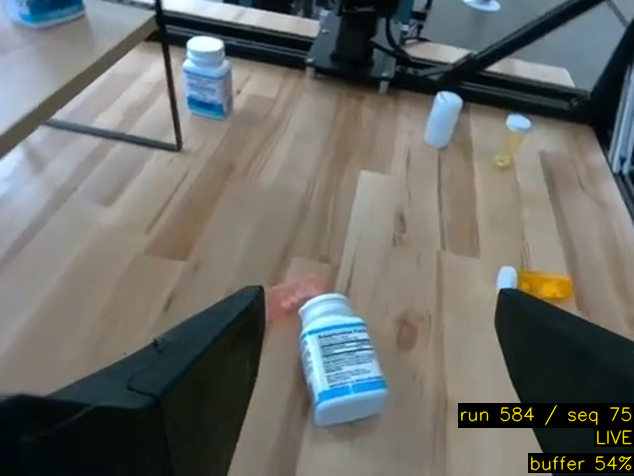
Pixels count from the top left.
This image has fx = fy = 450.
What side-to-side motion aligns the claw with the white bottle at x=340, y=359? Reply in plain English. Laterally, the white bottle at x=340, y=359 lies away from the gripper tips by 0.7 in left.
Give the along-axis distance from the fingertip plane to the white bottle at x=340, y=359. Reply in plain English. The forward distance from the fingertips along the gripper's pointing direction to the white bottle at x=340, y=359 is 6.1 in.
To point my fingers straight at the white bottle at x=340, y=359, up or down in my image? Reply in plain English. To point right at the white bottle at x=340, y=359, the image-frame shift for the gripper is down.
